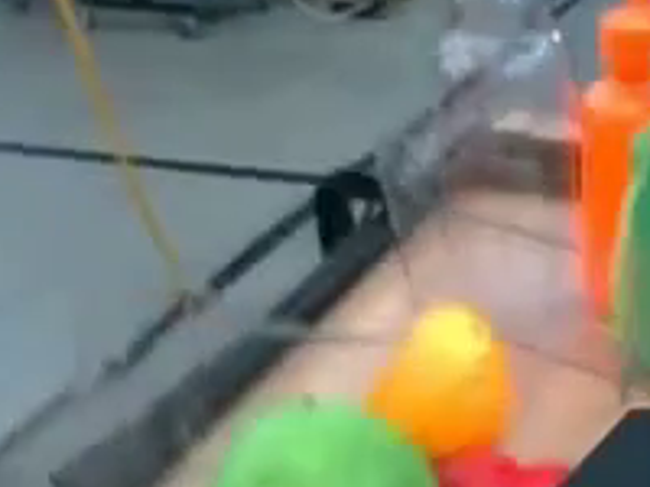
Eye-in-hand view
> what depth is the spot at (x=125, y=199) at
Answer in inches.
about 123 in
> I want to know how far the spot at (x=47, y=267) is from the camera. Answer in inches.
about 110 in
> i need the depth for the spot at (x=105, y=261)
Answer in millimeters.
about 2796 mm
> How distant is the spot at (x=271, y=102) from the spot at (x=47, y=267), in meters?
about 1.18 m
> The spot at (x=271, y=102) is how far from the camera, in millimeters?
about 3734 mm
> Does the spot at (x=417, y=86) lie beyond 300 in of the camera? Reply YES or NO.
NO
